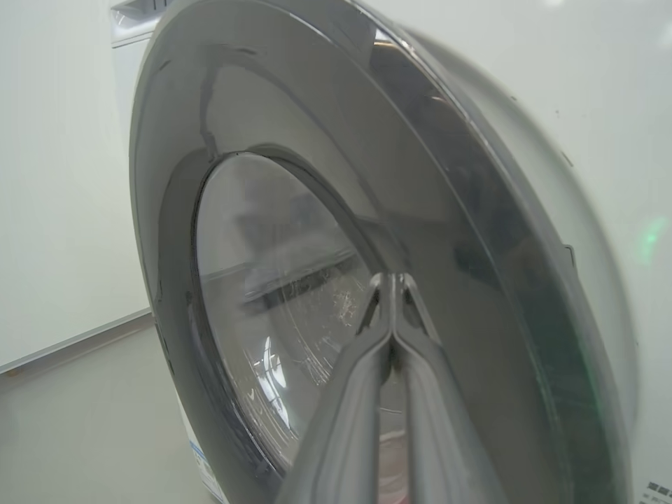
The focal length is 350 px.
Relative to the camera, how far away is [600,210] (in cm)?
11.0

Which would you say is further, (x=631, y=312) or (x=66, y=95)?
(x=66, y=95)

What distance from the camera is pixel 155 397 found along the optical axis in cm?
79.1

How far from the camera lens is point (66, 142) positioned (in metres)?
0.817

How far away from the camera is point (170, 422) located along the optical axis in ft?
2.402

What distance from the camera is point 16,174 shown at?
790 mm

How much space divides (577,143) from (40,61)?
1033 mm

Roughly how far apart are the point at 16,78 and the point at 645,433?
1.143 m

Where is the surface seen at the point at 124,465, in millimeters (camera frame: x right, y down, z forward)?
(-377, 381, 646)

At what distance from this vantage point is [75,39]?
0.775 m

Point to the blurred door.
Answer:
(463, 231)

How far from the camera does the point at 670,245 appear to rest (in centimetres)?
9.8

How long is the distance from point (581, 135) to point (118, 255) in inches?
43.19

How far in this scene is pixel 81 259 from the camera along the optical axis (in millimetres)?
915

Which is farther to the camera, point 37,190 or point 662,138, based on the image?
point 37,190

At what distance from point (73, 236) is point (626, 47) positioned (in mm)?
1066

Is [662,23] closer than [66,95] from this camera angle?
Yes

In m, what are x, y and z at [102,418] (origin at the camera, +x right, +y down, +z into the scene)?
(-0.472, 0.339, 0.741)
